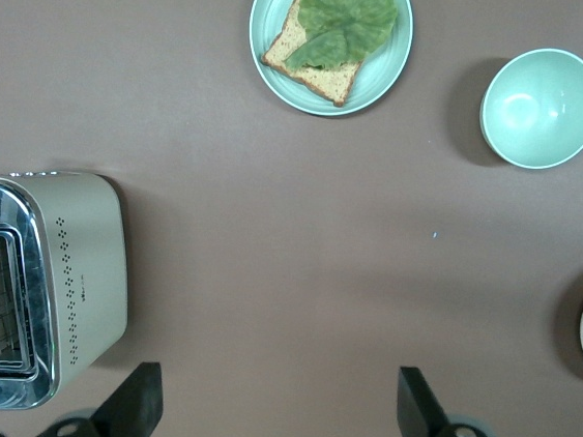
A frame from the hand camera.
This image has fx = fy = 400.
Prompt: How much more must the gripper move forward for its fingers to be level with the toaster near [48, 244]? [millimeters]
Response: 240 millimeters

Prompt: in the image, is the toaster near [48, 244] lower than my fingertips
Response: no

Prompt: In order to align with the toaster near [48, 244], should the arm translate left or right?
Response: left

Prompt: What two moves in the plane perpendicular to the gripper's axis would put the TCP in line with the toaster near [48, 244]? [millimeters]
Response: left by 250 millimeters, up by 33 millimeters

